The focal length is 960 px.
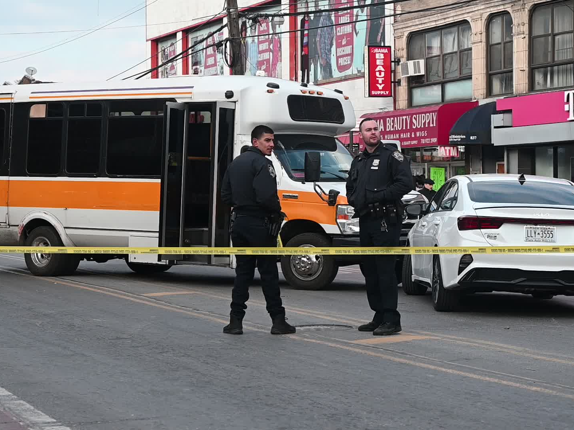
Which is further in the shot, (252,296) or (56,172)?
(56,172)

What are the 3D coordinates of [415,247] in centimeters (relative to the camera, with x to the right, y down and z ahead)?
(131, 34, 980)

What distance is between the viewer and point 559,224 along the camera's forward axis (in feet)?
32.6

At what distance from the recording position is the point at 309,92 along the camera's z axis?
14.2 meters

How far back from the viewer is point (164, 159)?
1391 centimetres

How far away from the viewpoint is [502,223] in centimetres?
1000

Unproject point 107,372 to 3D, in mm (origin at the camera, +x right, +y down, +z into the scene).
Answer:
(-1319, 1155, 7064)

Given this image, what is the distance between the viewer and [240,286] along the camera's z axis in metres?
8.90

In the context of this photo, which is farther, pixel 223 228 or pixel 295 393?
pixel 223 228

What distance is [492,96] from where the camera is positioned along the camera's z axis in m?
28.0

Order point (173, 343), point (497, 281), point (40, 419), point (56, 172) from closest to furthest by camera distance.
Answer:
point (40, 419)
point (173, 343)
point (497, 281)
point (56, 172)

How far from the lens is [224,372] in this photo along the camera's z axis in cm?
705

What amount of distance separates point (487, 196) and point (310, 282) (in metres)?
3.62

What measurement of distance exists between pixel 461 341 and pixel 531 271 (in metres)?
1.68

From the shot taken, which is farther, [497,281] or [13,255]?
[13,255]

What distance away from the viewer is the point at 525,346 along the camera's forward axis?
27.2ft

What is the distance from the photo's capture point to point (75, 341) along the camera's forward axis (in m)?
8.52

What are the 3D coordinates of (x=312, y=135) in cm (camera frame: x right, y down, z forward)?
(37, -117, 1416)

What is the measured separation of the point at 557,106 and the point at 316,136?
12.9m

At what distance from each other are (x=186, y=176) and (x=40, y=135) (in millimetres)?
2809

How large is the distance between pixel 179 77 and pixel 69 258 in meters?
3.37

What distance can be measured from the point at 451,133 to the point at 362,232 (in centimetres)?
1927

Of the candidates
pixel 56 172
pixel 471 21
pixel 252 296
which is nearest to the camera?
pixel 252 296
